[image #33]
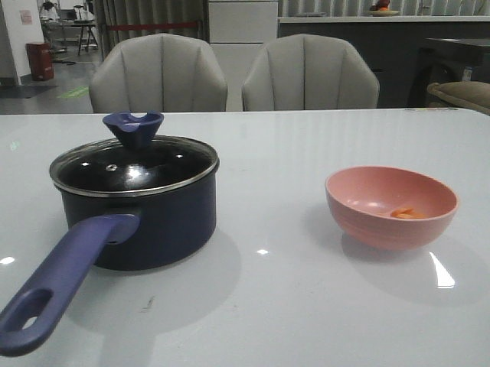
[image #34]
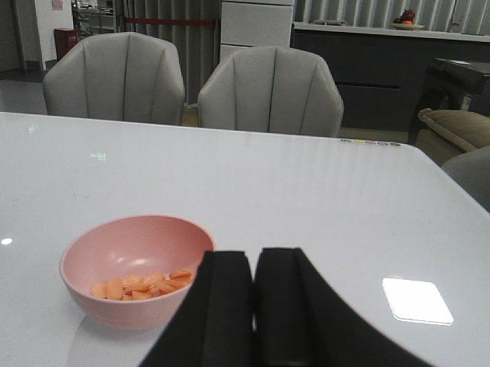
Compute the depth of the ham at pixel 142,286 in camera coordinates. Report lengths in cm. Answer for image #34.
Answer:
37.3 centimeters.
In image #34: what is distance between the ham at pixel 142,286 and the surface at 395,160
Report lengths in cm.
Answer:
60.5 centimeters.
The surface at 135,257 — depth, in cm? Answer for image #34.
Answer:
40.8 centimeters.
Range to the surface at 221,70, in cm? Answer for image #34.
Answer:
125.4 centimeters.
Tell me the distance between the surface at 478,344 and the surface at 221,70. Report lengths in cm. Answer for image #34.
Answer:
107.7 centimeters.
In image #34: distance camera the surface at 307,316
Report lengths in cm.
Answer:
8.7 centimeters.
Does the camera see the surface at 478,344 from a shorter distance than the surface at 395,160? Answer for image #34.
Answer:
Yes.
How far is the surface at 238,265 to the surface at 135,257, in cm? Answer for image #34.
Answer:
32.9 centimeters.
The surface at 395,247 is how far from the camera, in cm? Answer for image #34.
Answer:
50.1 centimeters.
